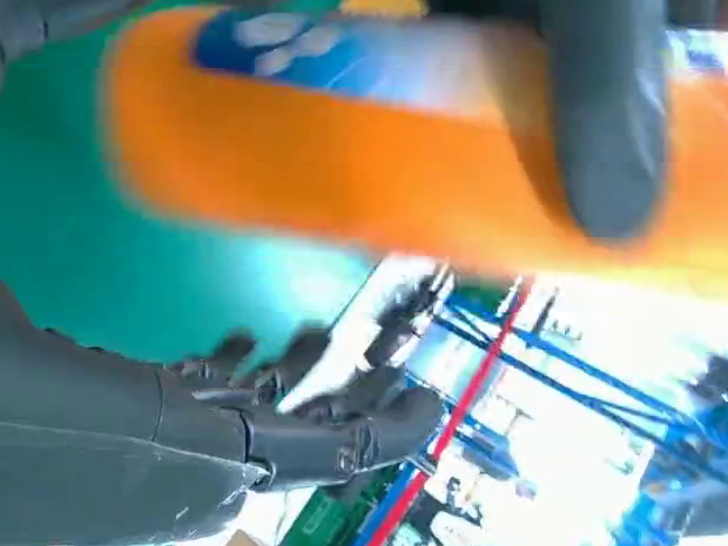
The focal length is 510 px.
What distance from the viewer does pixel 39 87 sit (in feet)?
0.806

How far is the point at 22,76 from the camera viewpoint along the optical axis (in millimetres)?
236

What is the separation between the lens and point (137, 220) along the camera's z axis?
0.346 meters

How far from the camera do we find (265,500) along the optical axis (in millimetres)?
928

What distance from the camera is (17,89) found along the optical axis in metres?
0.237

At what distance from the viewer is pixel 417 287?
42.25 inches

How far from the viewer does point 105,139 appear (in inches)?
11.57
